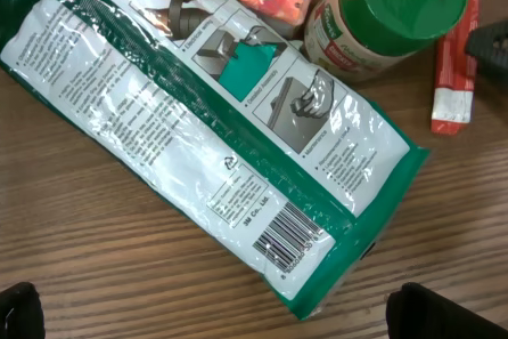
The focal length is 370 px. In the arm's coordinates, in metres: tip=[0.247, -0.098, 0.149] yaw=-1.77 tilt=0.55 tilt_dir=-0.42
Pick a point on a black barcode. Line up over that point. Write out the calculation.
Black barcode: at (286, 239)
Spot straight below the gripper: (187, 237)
Gap right in the picture ~ 0.060 m
Gap up in the picture ~ 0.002 m
Picture right, in the arm's axes = (cos(yaw), sin(yaw)) = (cos(-1.77), sin(-1.77)) = (-0.198, -0.980)
Picture up, in the arm's axes = (-sin(yaw), cos(yaw)) = (0.980, -0.198)
Move = gap right * picture right + gap up * picture up = 0.060 * (-0.198, -0.980) + 0.002 * (0.980, -0.198) = (-0.010, -0.059) m
Goal = tip + move = (0.247, -0.098) + (-0.010, -0.059) = (0.237, -0.157) m
Distance to move = sqrt((-0.010)**2 + (-0.059)**2) = 0.060 m
Lined up before moving (within 0.02 m)? 0.060 >= 0.02, so no
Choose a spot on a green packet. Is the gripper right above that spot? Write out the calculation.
Green packet: at (277, 158)
Spot straight below the gripper: (187, 237)
Gap right in the picture ~ 0.052 m
Gap up in the picture ~ 0.051 m
Picture right, in the arm's axes = (cos(yaw), sin(yaw)) = (cos(-1.77), sin(-1.77)) = (-0.198, -0.980)
Picture up, in the arm's axes = (-sin(yaw), cos(yaw)) = (0.980, -0.198)
Move = gap right * picture right + gap up * picture up = 0.052 * (-0.198, -0.980) + 0.051 * (0.980, -0.198) = (0.040, -0.061) m
Goal = tip + move = (0.247, -0.098) + (0.040, -0.061) = (0.287, -0.159) m
Distance to move = sqrt(0.040**2 + (-0.061)**2) = 0.073 m
Lined up (within 0.02 m)? 0.073 >= 0.02, so no
